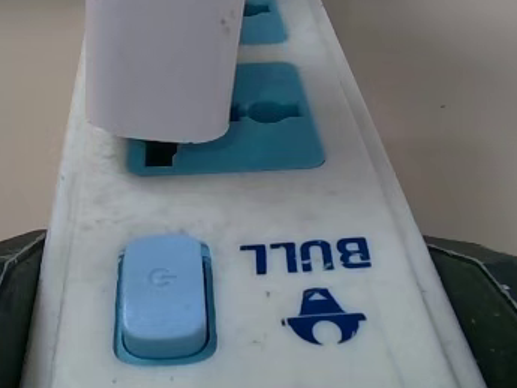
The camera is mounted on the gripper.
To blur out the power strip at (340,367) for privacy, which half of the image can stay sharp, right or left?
Left.

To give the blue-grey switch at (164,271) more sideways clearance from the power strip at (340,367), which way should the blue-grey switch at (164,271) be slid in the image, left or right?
Left.

